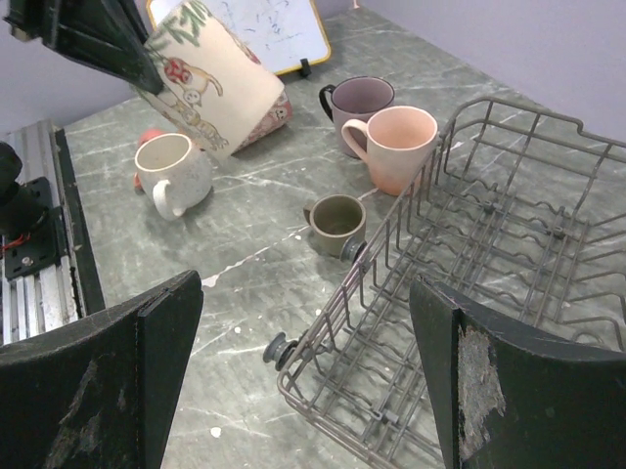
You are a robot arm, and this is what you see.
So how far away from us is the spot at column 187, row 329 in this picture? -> 13.3 cm or so.
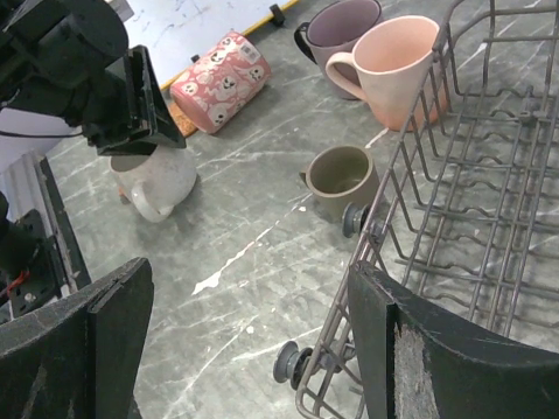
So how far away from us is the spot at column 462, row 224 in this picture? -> 41.6 cm or so.
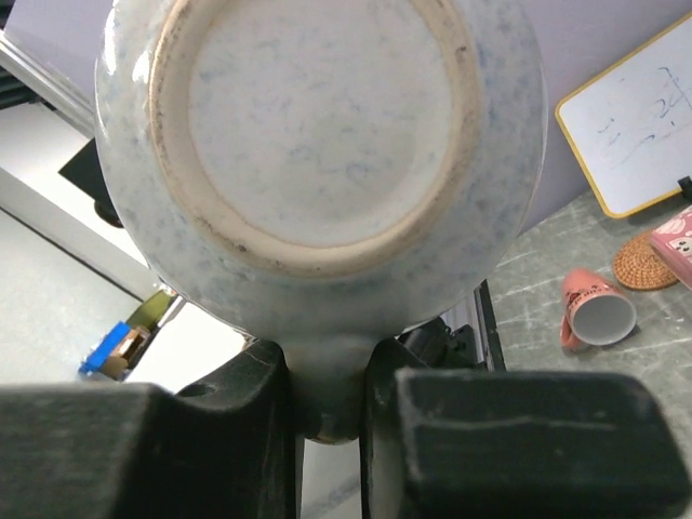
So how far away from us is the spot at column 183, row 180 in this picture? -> 7.7 cm or so.
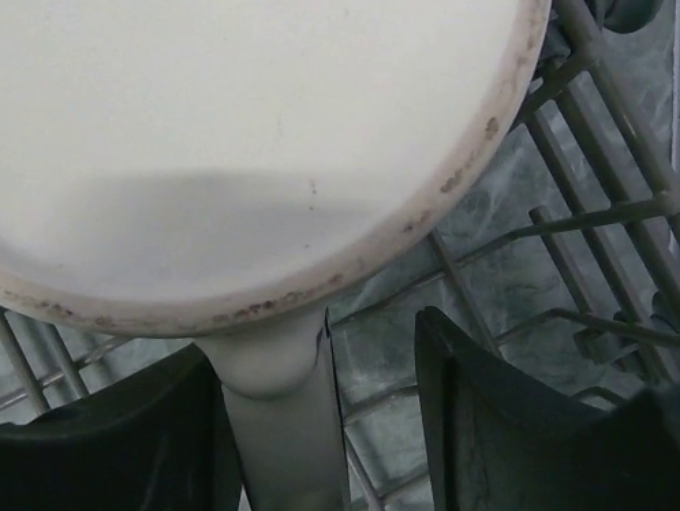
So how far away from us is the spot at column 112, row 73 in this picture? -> 6.6 cm or so.
